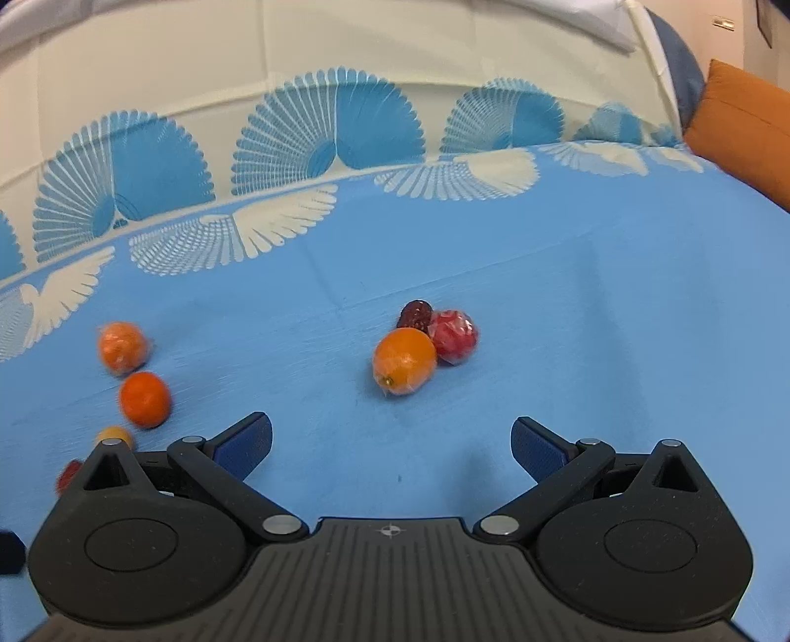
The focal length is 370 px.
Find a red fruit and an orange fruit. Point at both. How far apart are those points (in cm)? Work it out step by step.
Red fruit: at (454, 335), depth ~ 20.9 cm
Orange fruit: at (404, 357), depth ~ 19.4 cm
Offset across the image ~ 3.1 cm
Depth offset = 20.9 - 19.4 = 1.5 cm
Straight-line distance = sqrt(offset across the image**2 + depth offset**2) = sqrt(3.1**2 + 1.5**2) = 3.4 cm
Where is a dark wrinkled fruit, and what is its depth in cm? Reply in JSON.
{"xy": [415, 315], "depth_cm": 23.1}
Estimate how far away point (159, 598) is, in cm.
3.3
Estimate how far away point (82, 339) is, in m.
0.256
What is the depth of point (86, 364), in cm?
23.2
